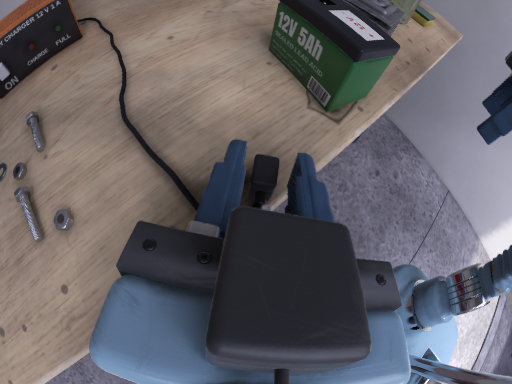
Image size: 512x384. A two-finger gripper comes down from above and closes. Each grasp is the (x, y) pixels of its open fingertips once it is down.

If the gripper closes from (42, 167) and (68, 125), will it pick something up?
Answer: No

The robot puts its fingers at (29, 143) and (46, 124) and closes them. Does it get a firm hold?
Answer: Yes

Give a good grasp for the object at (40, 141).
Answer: [[28, 141], [47, 125]]

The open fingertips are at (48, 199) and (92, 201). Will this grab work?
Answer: No

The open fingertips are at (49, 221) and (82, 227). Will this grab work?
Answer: Yes

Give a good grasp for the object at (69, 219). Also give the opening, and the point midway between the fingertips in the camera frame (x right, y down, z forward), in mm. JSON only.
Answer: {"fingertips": [[58, 243], [73, 199]], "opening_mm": 40, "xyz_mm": [-164, 25, 156]}

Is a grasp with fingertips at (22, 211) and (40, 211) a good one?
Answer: No

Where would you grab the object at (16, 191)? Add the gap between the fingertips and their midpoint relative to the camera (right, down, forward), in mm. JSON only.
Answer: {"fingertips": [[22, 223], [42, 206]], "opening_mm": 31, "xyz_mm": [-208, 22, 149]}

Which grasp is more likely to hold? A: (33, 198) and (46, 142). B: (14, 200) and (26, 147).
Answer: B

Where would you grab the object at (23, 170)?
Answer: [[13, 189], [30, 155]]

